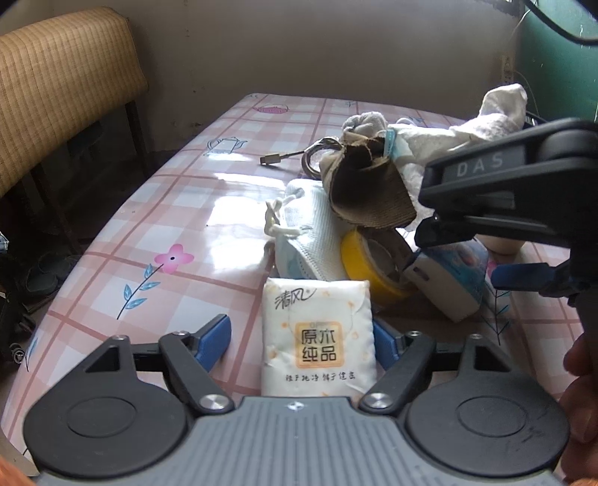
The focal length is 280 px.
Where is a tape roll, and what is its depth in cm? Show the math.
Location: (374, 255)
Edge pixels: (373, 229), (383, 306)
Size in the image = sqrt((383 - 373)^2 + (306 - 229)^2) = 78 px
Actual size: about 4.8 cm
Distance from the camera = focal length * actual size / size in the image = 280 * 4.8 / 78 = 17.2 cm
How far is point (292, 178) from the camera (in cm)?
28.3
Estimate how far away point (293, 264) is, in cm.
16.9
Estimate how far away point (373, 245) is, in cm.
16.8
